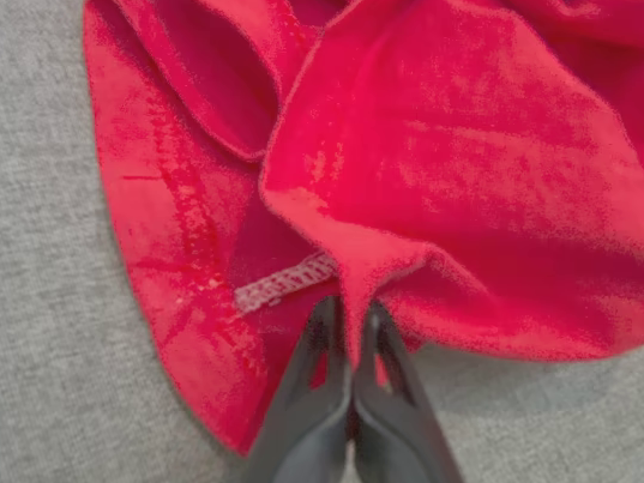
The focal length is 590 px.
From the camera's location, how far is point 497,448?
122 millimetres

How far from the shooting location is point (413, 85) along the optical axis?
118mm

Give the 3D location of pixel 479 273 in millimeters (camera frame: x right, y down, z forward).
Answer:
(30, 6, 112)

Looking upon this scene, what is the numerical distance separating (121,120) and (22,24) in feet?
0.097

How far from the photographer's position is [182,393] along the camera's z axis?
10.0cm

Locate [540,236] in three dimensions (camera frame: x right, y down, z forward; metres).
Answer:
(0.039, -0.001, 0.105)

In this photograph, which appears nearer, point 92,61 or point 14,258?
point 14,258

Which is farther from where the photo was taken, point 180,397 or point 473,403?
point 473,403

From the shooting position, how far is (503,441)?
0.404 ft

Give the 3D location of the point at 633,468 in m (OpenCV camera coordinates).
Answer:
(0.075, 0.055, 0.136)

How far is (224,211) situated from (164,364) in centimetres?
3.6

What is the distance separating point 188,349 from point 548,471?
83 millimetres

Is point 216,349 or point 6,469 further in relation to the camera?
point 216,349

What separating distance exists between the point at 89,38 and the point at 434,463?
0.113 m

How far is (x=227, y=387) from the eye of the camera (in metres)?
0.104

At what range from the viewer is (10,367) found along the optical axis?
0.304 ft

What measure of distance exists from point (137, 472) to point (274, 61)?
0.275 ft

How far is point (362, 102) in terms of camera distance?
0.122 m

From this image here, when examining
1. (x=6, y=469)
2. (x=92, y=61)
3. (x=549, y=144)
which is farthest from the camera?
(x=92, y=61)

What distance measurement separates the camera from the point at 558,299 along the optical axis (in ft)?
0.363

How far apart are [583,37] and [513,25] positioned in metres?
0.018

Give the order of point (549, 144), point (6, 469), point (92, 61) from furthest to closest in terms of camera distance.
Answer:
point (92, 61)
point (549, 144)
point (6, 469)

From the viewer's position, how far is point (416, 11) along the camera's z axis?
0.401 feet
